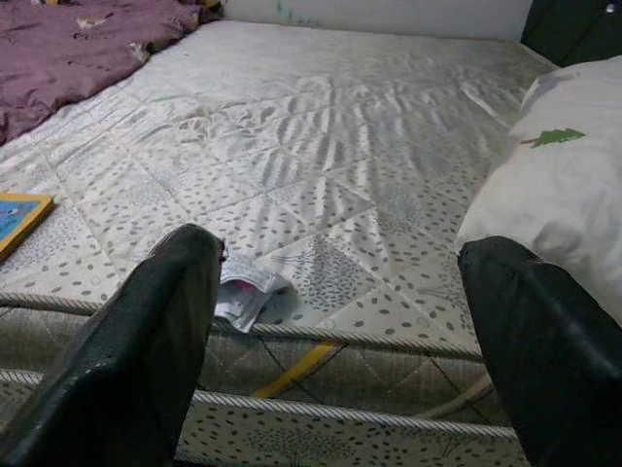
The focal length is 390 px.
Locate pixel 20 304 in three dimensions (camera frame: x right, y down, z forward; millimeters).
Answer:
(-258, 67, 347)

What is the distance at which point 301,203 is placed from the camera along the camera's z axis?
0.489 m

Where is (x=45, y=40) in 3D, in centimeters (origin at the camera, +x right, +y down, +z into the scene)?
(-64.2, -45.2, 94.5)

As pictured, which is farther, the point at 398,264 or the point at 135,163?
the point at 135,163

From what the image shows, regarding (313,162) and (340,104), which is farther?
(340,104)

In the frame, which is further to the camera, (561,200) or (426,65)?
(426,65)

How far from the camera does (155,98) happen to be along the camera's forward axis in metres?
0.749

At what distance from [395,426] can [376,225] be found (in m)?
0.213

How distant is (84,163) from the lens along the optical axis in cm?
54.0

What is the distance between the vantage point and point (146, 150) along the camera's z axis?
581 mm

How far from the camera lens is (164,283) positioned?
67 millimetres

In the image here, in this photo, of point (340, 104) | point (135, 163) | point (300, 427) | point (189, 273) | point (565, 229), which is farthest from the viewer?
point (340, 104)

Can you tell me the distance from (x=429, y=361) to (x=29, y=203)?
457 millimetres

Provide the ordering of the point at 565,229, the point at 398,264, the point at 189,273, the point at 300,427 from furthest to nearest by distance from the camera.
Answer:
the point at 398,264 → the point at 300,427 → the point at 565,229 → the point at 189,273

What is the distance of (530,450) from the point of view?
73 mm

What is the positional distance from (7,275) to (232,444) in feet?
0.886

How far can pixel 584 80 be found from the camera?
1.623 feet

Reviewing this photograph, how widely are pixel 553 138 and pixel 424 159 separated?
233 millimetres

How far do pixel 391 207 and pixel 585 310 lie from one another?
43.4 centimetres

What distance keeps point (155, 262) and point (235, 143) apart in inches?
22.33

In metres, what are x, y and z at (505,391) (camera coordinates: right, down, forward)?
(0.040, 0.034, 0.081)

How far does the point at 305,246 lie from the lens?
42.2 cm

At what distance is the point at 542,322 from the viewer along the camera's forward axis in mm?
68
